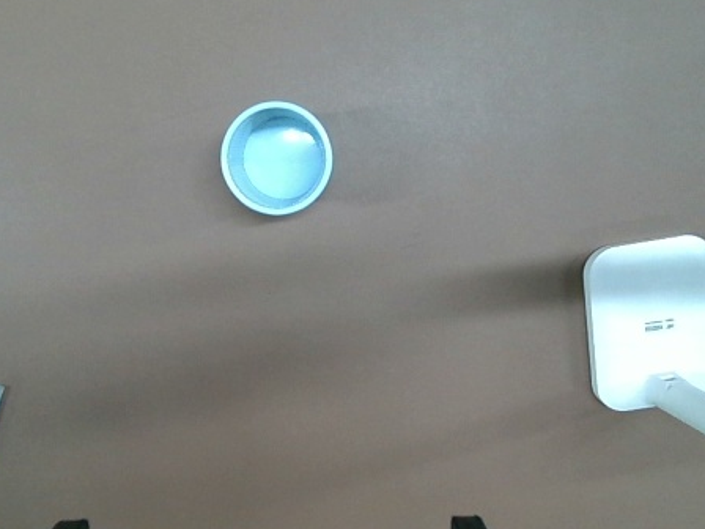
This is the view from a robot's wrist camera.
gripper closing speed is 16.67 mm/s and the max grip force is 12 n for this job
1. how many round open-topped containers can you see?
just one
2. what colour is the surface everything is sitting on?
brown
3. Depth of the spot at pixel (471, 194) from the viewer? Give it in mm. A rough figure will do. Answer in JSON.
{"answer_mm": 602}
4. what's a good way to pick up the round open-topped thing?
grip it gently by the rim or sides and keep it upright
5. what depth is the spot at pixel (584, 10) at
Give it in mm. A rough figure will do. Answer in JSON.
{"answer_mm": 581}
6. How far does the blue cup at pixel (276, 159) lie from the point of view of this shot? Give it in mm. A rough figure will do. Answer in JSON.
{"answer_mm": 584}
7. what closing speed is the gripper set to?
16.67 mm/s
